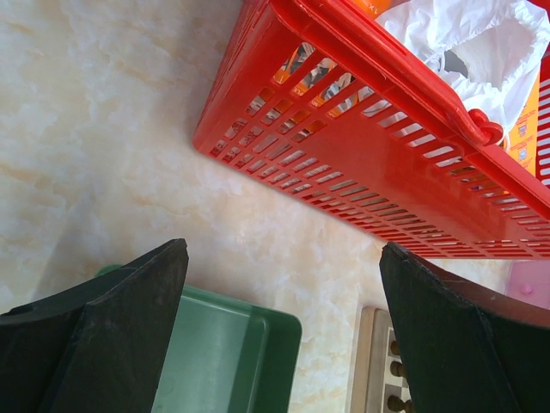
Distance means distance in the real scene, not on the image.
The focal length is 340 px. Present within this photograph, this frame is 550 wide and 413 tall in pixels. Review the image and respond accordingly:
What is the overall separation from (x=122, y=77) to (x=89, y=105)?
0.05 m

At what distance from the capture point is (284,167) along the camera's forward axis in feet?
1.08

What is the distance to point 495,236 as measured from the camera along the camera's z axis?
35.6 cm

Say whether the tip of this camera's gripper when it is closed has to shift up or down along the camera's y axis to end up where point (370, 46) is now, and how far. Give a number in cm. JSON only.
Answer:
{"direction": "up", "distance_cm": 9.4}

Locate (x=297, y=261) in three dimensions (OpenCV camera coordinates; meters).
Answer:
(0.022, 0.063, 0.396)

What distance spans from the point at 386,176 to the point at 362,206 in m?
0.08

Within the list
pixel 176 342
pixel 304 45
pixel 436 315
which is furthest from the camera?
pixel 176 342

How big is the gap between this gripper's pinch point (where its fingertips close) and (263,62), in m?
0.12

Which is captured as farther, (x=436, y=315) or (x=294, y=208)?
(x=294, y=208)

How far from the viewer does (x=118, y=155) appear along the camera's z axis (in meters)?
0.31

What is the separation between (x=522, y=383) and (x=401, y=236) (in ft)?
1.27

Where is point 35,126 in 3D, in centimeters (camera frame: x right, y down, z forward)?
(-20.7, -6.9, 28.1)

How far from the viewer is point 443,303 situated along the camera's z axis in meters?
0.09

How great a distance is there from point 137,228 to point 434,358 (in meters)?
0.28

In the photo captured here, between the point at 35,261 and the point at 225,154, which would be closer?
the point at 35,261

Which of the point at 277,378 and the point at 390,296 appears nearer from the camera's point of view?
the point at 390,296

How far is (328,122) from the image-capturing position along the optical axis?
24.1 cm

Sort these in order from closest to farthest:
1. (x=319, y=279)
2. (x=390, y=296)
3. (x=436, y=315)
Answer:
(x=436, y=315)
(x=390, y=296)
(x=319, y=279)

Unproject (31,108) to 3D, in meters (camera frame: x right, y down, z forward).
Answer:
(-0.211, -0.084, 0.283)

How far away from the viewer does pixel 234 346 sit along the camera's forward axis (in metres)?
0.33

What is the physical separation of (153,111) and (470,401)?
34.6 centimetres

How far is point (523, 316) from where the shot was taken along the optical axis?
0.07m

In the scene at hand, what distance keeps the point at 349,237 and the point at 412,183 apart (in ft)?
0.55

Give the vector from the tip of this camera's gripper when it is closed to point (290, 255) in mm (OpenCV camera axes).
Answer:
(12, 38, 243)

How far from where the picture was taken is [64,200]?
0.28m

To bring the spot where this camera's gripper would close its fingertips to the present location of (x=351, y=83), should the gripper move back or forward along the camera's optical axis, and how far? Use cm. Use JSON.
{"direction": "forward", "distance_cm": 4.6}

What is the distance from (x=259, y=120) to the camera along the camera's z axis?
262mm
